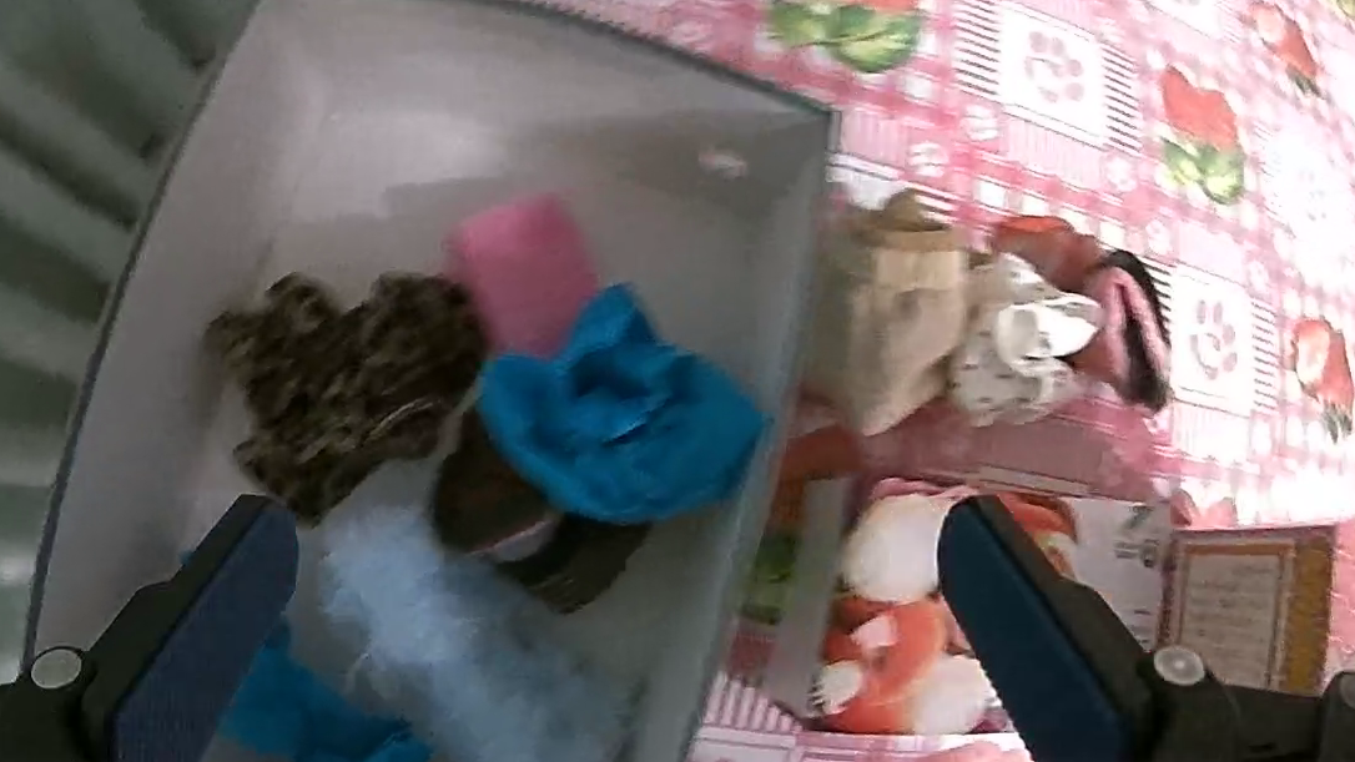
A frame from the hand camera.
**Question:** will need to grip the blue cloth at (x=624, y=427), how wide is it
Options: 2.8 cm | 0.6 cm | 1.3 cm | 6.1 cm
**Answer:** 6.1 cm

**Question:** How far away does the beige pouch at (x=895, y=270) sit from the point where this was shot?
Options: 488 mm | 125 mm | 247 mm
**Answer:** 247 mm

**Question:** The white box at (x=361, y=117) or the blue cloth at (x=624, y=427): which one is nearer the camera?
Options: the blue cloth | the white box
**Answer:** the blue cloth

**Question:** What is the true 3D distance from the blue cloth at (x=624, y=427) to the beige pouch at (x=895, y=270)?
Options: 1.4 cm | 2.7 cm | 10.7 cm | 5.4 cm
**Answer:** 10.7 cm

